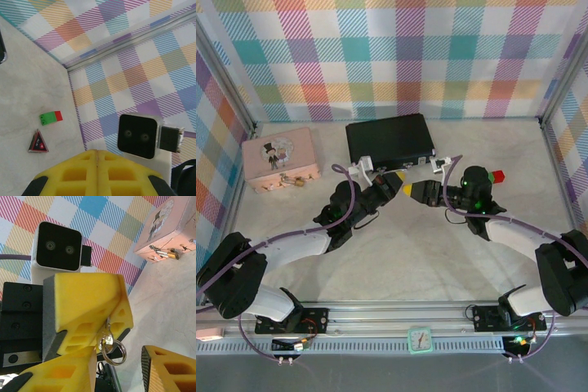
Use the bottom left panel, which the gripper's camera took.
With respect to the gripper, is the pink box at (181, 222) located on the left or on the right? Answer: right
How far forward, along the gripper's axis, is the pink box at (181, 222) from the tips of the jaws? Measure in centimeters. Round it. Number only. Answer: 36
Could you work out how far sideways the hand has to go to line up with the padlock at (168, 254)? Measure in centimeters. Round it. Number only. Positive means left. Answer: -15
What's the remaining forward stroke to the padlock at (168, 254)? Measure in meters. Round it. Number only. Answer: 0.41
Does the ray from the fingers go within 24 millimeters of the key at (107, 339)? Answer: yep
